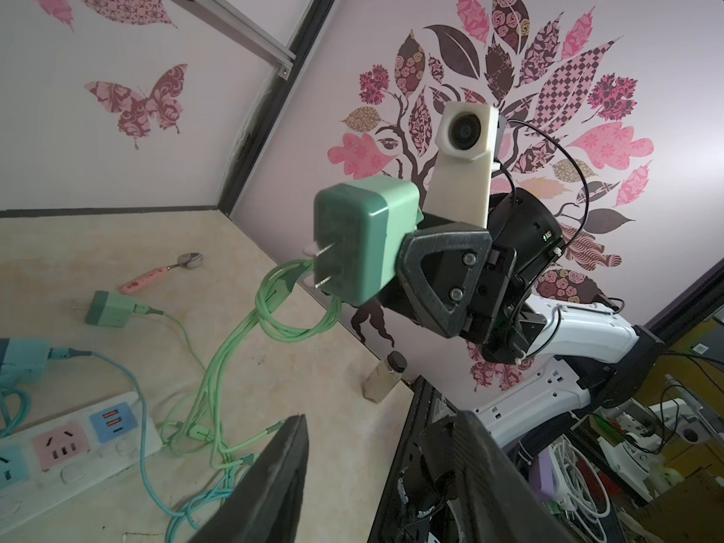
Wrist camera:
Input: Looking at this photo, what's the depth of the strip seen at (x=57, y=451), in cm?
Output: 31.1
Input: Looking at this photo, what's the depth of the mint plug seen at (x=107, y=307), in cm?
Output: 43.7
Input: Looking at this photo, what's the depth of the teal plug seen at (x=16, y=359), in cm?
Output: 34.8
